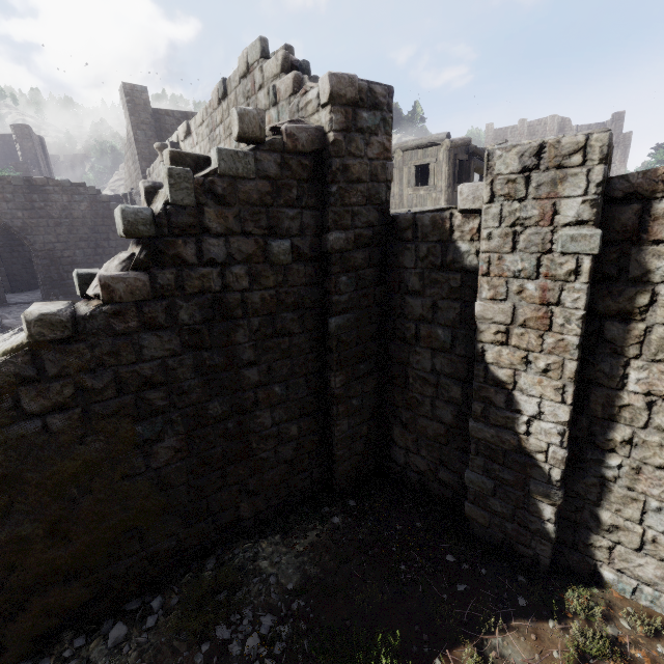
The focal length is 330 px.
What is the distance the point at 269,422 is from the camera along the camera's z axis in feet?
19.5

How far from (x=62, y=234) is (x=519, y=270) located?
2313cm

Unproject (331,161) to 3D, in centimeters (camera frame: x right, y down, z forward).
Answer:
(-1, -266, 517)

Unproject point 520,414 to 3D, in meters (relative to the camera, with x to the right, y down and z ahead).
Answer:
(2.80, 1.23, 4.94)

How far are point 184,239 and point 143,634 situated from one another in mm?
5450

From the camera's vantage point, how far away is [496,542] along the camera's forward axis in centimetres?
572

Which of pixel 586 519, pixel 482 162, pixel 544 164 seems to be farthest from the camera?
pixel 482 162

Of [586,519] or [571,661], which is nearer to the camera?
[571,661]

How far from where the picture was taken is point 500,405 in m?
5.09

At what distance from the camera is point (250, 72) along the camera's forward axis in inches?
277

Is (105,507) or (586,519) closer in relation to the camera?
(105,507)

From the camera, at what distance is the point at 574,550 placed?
17.4ft

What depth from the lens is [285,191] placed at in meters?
5.14

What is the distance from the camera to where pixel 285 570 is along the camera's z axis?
5.47 m

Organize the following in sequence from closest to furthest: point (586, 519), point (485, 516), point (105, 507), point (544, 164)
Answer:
point (544, 164), point (105, 507), point (586, 519), point (485, 516)

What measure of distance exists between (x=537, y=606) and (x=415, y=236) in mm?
5990

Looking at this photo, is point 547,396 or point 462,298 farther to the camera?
point 462,298

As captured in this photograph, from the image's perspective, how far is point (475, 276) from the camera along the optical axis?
5.25 meters

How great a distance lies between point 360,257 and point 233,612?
5826 millimetres

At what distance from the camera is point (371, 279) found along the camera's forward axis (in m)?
6.16

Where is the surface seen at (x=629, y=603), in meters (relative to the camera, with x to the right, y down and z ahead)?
(4.38, 4.00, 4.89)

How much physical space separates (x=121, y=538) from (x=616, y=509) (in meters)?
7.17

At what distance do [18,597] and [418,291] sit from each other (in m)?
7.02
